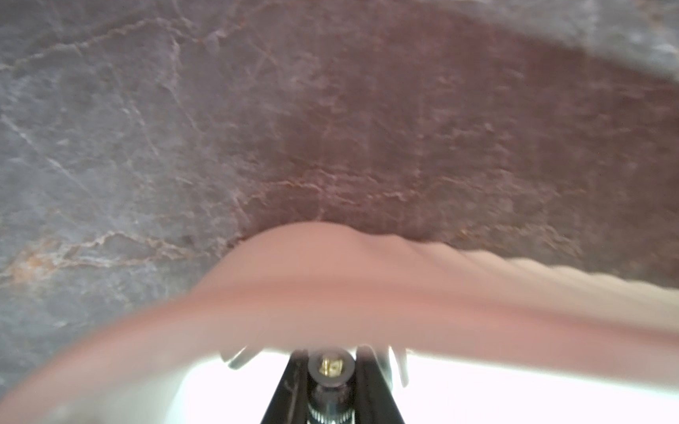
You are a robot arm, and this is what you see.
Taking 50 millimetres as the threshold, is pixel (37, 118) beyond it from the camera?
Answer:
Yes.
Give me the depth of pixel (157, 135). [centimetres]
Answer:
8.1 centimetres.
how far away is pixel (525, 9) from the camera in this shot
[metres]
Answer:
0.082 metres.
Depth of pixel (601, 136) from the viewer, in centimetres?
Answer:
9.4 centimetres.
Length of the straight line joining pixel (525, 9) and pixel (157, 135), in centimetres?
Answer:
11.8 centimetres.
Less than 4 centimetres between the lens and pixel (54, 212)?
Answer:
No.
